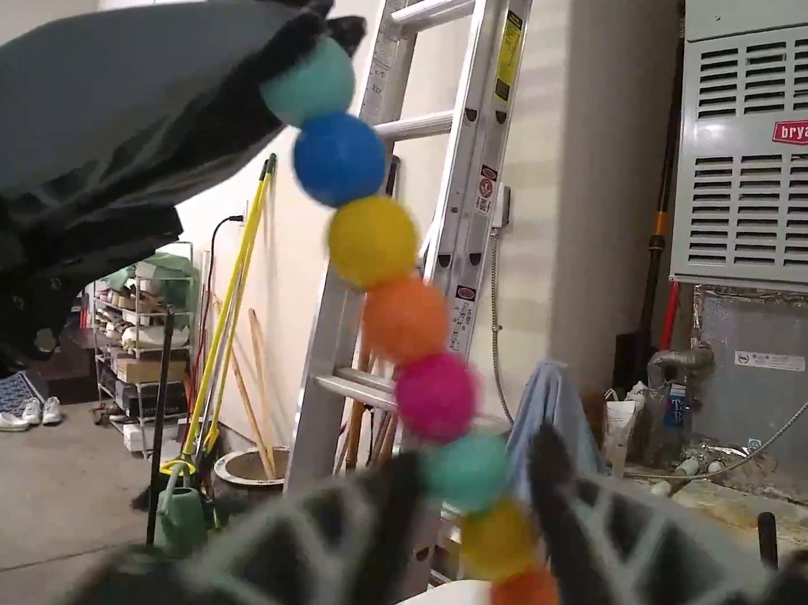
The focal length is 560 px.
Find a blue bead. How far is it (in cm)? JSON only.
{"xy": [335, 151], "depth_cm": 9.4}
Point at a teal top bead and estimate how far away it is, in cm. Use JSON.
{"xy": [468, 468], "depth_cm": 10.2}
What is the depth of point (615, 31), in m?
1.439
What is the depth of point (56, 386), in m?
3.014
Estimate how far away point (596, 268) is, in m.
1.502
